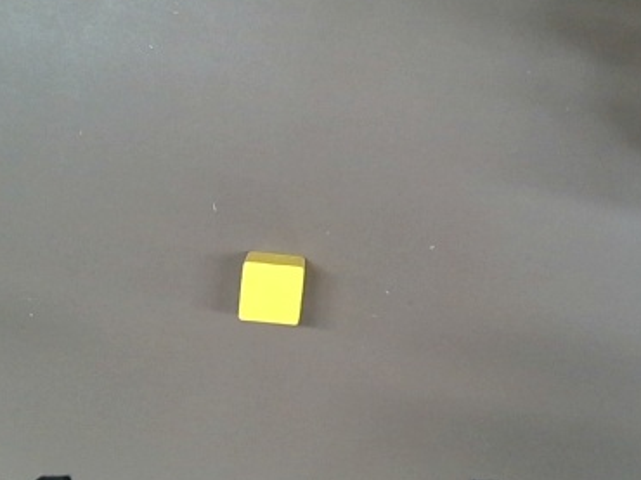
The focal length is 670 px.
Seen from the camera, the surface at [553, 220] lies at a depth of 23 inches.
The picture puts the block at [274, 291] at a depth of 22 inches.
From where the picture was taken, the surface at [494, 0] is about 22 inches away.
The vector from the surface at [264, 467] to the block at [274, 291] has a length of 7 inches.
